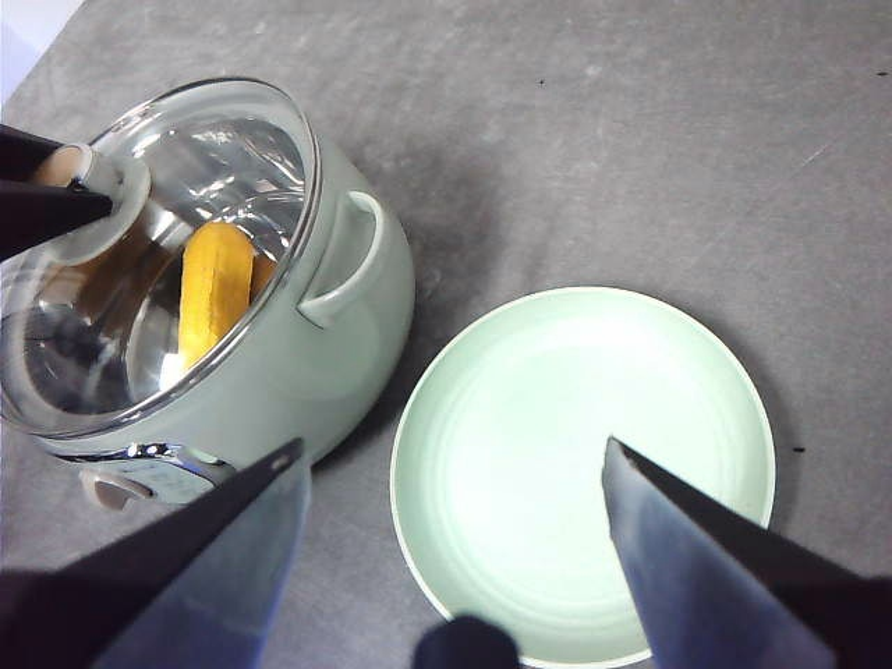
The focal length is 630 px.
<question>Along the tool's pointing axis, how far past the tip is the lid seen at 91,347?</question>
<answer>It's 28.6 centimetres.</answer>
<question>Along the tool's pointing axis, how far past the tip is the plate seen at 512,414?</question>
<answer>It's 22.0 centimetres.</answer>
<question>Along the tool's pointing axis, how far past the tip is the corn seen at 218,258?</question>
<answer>It's 28.9 centimetres.</answer>
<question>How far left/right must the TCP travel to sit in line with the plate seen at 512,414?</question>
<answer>About 3.4 centimetres right, I think.</answer>
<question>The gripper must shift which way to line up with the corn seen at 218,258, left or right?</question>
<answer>Left.</answer>
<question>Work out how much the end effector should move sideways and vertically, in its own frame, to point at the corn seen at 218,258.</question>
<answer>You'd move 15.6 centimetres left and 3.2 centimetres down.</answer>
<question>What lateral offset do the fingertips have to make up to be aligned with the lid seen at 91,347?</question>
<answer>Approximately 25.1 centimetres left.</answer>
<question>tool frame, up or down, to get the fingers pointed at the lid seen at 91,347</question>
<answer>It's down.</answer>
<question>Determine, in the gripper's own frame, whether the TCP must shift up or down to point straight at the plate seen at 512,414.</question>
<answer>The gripper should go down.</answer>
